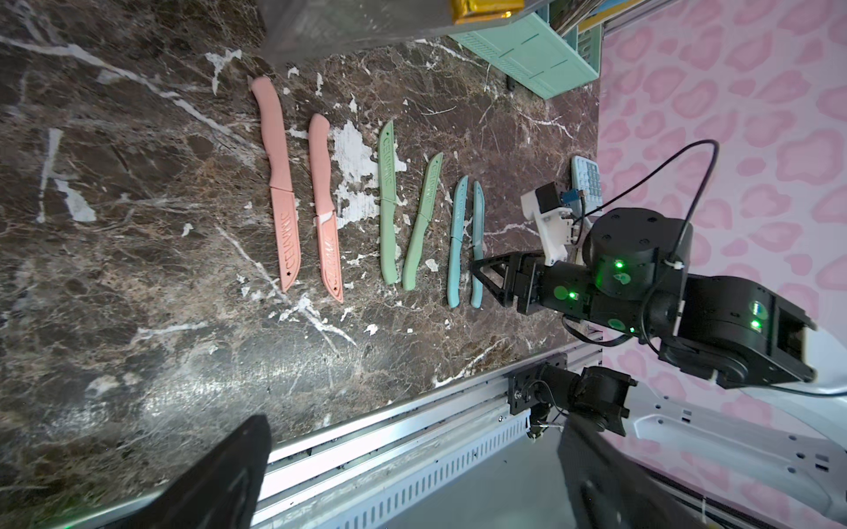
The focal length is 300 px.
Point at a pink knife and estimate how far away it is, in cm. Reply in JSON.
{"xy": [283, 203], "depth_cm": 26.1}
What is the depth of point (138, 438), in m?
0.214
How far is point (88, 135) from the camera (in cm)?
19.1
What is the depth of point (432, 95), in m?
0.366
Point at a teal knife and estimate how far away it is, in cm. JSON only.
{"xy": [454, 272], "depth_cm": 39.4}
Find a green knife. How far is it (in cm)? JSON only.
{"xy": [433, 169], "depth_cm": 36.7}
